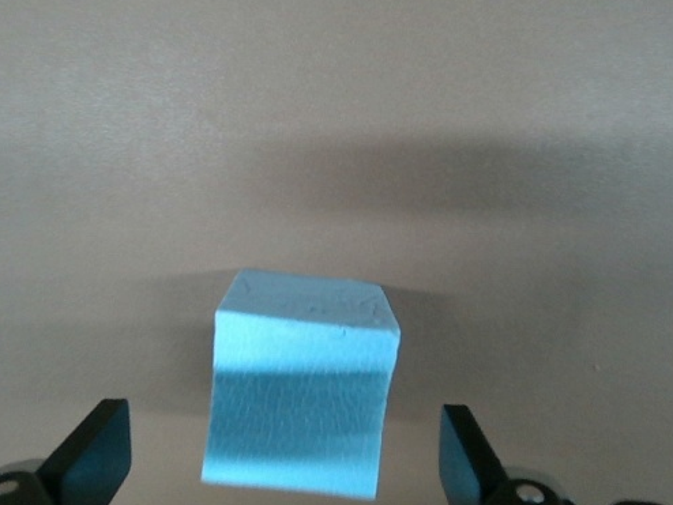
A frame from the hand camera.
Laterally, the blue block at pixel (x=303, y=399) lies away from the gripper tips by 0.5 centimeters right.
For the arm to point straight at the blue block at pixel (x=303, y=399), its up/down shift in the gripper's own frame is 1.1 centimeters up.
